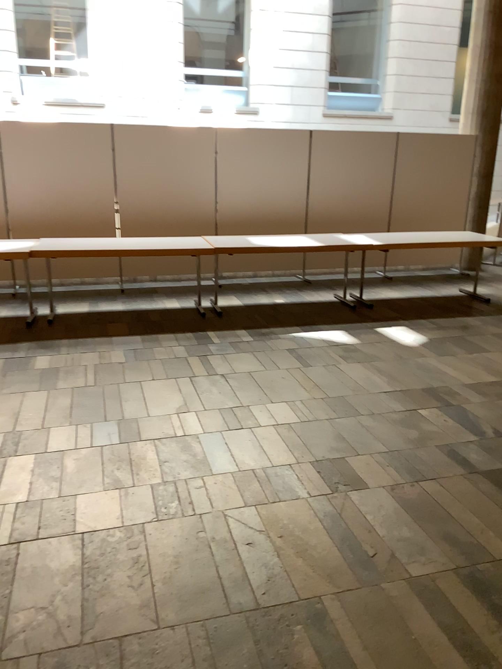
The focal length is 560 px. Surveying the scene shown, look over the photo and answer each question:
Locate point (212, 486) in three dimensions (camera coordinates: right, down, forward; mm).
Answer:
(-188, 782, 2730)

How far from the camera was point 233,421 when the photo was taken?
3.42m

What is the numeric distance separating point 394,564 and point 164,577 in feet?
2.96

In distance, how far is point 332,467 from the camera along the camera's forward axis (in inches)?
114

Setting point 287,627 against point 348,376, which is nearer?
point 287,627

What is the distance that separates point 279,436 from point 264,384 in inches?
30.6

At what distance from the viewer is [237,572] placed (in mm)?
2152

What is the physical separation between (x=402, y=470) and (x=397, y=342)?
86.2 inches

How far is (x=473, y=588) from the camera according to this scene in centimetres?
208

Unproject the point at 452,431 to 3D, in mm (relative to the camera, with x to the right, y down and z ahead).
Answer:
(1212, 624, 3326)

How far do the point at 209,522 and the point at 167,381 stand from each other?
1.66 metres

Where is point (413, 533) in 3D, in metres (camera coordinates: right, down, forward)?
(0.70, 0.89, 2.39)

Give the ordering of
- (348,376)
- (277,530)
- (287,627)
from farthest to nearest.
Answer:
(348,376) → (277,530) → (287,627)

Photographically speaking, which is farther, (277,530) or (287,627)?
(277,530)

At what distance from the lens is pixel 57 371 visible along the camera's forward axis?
4.14m

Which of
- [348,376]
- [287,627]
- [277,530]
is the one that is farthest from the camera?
[348,376]

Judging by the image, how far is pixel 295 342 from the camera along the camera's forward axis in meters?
4.90

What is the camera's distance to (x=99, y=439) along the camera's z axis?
124 inches

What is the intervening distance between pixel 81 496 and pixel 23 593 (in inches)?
23.7

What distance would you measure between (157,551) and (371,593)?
0.86 metres

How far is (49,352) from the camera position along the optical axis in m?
4.53

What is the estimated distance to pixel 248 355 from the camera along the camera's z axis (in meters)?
4.55
